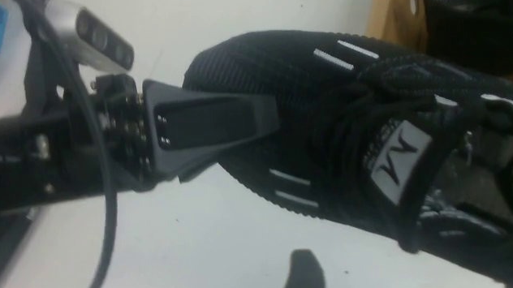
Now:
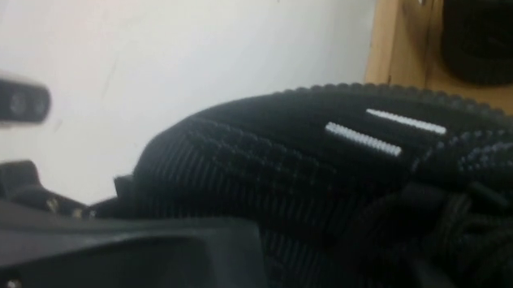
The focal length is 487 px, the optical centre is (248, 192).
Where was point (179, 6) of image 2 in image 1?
[220, 7]
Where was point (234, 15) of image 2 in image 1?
[266, 17]
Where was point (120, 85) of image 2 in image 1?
[165, 71]
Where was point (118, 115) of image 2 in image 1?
hidden
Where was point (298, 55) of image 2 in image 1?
hidden
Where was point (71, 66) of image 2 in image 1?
hidden
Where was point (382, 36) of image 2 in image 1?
[376, 34]
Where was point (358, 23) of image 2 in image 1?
[367, 28]
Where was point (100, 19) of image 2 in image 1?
[151, 15]
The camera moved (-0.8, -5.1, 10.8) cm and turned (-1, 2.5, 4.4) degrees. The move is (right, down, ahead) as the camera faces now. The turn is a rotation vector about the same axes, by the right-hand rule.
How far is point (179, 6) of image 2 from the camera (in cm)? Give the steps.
Same point in image 1: (220, 7)
Lens distortion: small
Without the rotation = (220, 7) rotated by (1, -2.5, -4.4) degrees = (184, 0)
Parallax in y = 0 - 6 = -6 px, too small to triangulate
Depth by eye ≈ 65.3 cm
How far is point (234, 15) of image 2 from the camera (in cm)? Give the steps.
Same point in image 1: (266, 17)
Lens distortion: small
Without the rotation = (266, 17) rotated by (1, -2.5, -4.4) degrees = (231, 7)
Parallax in y = 7 - 15 = -8 px, too small to triangulate
Depth by eye ≈ 59.4 cm
